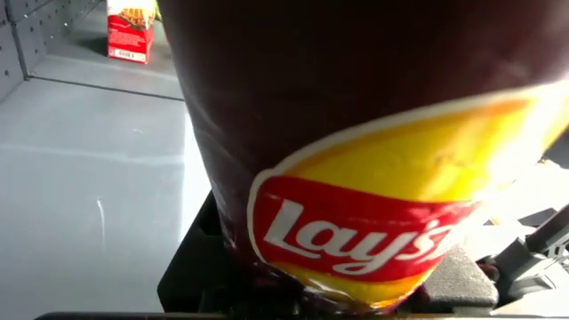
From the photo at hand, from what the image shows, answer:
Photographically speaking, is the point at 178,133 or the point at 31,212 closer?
the point at 31,212

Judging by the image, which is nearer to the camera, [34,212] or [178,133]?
[34,212]

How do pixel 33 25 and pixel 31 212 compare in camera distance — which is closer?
pixel 31 212

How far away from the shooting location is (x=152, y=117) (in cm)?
32.8

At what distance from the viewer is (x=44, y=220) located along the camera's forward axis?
0.205 m

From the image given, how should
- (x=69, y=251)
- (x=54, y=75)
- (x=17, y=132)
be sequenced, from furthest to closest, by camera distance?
(x=54, y=75) > (x=17, y=132) > (x=69, y=251)

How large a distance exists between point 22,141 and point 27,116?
0.039m

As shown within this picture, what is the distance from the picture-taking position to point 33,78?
0.319 metres

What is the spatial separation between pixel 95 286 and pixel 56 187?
0.097 m

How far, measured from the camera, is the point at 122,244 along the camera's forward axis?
20.7 centimetres

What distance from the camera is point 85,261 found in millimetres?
192

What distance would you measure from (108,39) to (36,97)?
0.133 m

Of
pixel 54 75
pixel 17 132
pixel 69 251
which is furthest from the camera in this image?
pixel 54 75

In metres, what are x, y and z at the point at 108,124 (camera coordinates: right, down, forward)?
(-0.182, -0.040, 0.299)

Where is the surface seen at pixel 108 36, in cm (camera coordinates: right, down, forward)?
(-23.5, -17.0, 38.5)

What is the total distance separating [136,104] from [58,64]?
4.59 inches

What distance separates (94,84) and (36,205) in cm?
18.6

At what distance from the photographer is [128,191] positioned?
24.3cm

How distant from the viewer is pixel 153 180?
260mm

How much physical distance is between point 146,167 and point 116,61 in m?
0.218

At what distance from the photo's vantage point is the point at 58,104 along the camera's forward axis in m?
0.300

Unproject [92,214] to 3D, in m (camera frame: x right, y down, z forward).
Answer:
(-0.146, 0.038, 0.219)

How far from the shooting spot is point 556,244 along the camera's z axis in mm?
367
